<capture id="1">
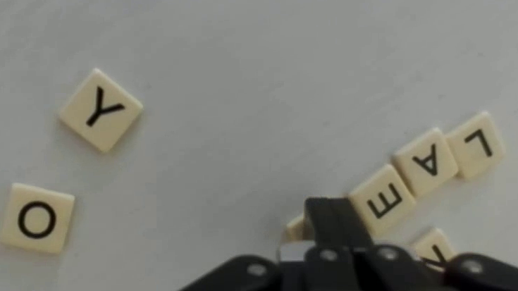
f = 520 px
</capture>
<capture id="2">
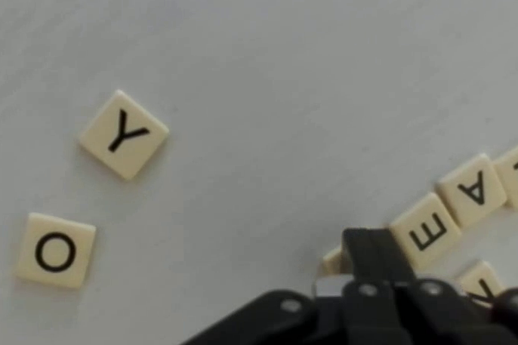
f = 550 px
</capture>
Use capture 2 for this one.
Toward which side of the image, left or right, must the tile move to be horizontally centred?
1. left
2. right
2.
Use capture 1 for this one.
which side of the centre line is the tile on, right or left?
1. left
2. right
1.
